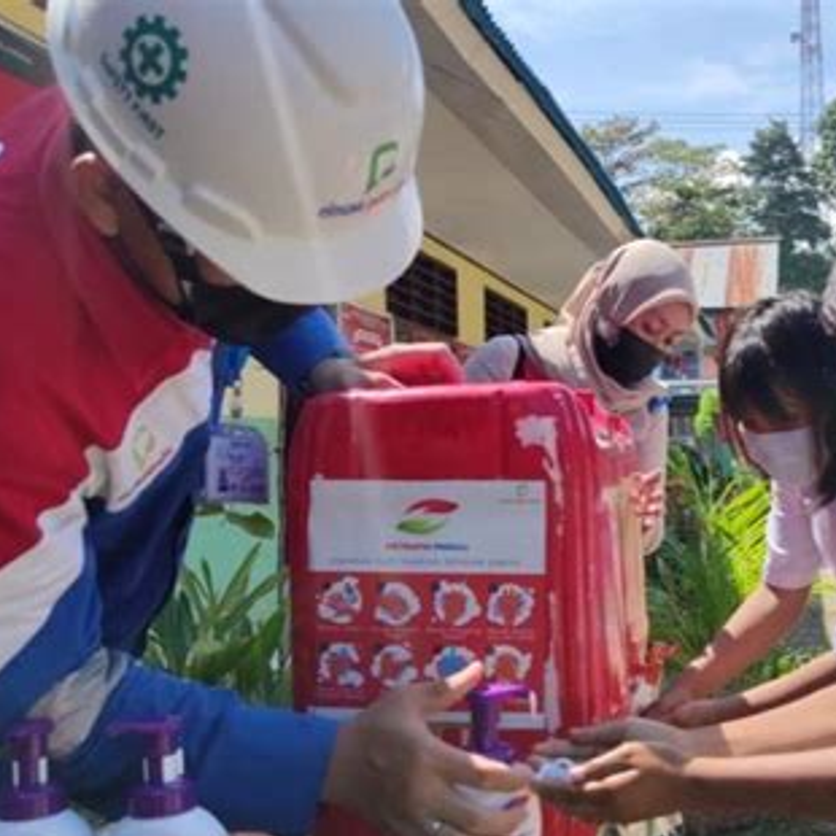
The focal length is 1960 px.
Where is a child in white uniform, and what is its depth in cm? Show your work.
Pixel: (810, 511)
Edges: (788, 699), (815, 300)
Size in pixels = √((815 - 788)² + (699 - 300)²) = 400 px
Physical size ≈ 48.1 cm
Distance = focal length · physical size / size in pixels = 1960 · 48.1 / 400 = 235.7 cm
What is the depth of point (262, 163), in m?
1.435
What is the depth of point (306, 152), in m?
1.437
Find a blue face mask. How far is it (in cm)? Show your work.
Pixel: (219, 300)
Edges: (138, 203), (273, 335)
Size in pixels = √((273 - 138)² + (335 - 203)²) = 189 px
Physical size ≈ 14.7 cm
Distance = focal length · physical size / size in pixels = 1960 · 14.7 / 189 = 152.4 cm
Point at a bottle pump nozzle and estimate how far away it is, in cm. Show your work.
Pixel: (160, 769)
Edges: (152, 721), (165, 815)
Size in pixels = √((165 - 152)² + (815 - 721)²) = 95 px
Physical size ≈ 6.8 cm
Distance = focal length · physical size / size in pixels = 1960 · 6.8 / 95 = 140.3 cm
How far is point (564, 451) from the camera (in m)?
1.651
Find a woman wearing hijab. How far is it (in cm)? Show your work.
Pixel: (610, 351)
Edges: (608, 257), (648, 551)
Size in pixels = √((648 - 608)² + (551 - 257)²) = 297 px
Physical size ≈ 42.8 cm
Distance = focal length · physical size / size in pixels = 1960 · 42.8 / 297 = 282.5 cm
